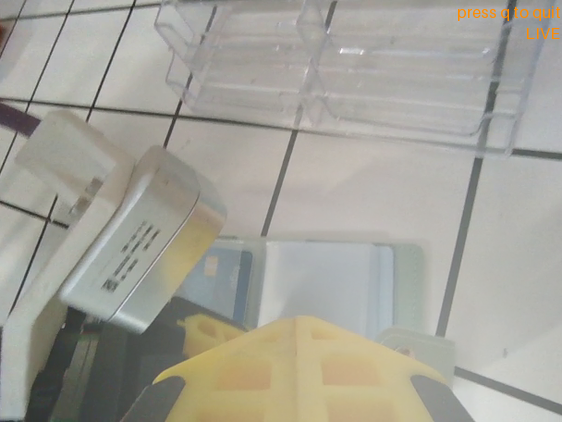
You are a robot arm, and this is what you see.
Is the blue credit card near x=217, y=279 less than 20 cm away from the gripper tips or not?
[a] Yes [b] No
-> a
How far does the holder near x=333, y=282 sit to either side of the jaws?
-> Right by 2.0 cm.
